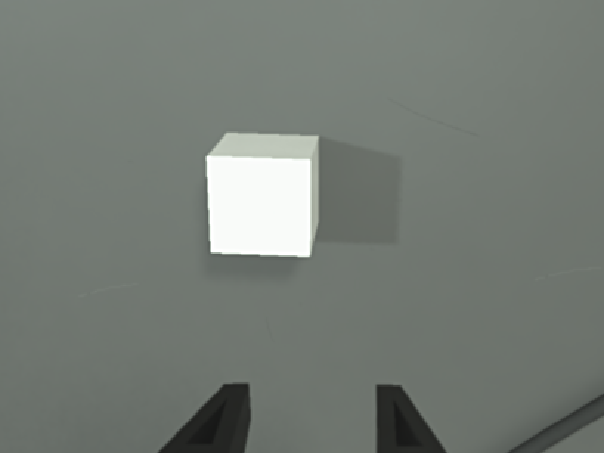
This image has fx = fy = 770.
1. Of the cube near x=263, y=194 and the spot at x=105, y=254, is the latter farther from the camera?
Yep
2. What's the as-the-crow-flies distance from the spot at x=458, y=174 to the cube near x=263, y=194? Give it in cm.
7 cm
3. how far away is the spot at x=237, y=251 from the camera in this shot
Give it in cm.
23 cm
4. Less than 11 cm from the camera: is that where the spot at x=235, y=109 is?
Nope
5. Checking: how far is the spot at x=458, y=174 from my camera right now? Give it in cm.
25 cm
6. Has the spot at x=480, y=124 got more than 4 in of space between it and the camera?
Yep
